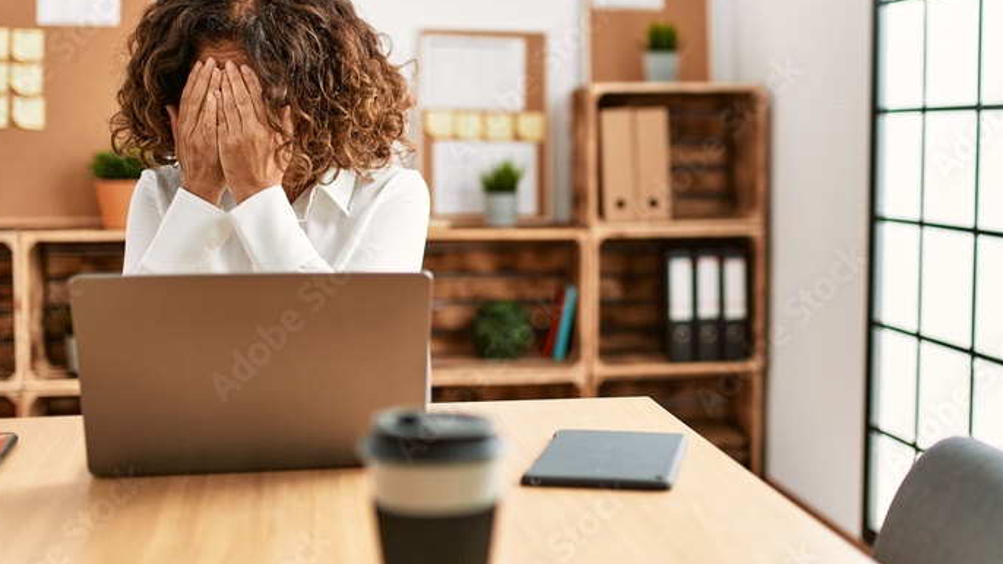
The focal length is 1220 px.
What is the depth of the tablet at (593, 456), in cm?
147.0
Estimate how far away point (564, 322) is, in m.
3.94
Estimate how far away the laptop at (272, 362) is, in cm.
134.3
